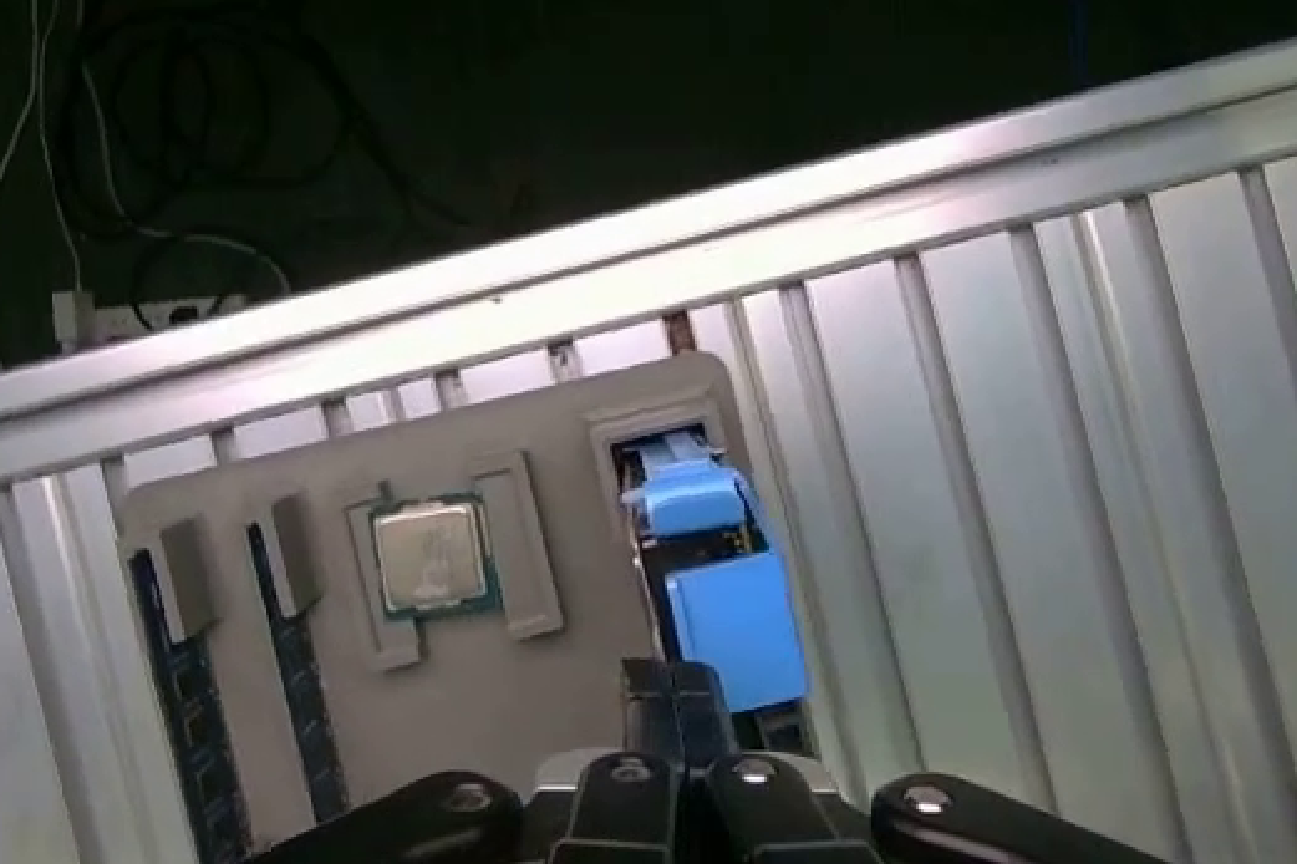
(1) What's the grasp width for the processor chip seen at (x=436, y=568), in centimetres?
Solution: Something like 3.5 centimetres.
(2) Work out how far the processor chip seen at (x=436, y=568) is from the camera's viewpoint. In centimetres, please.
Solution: I'd say 31.2 centimetres.
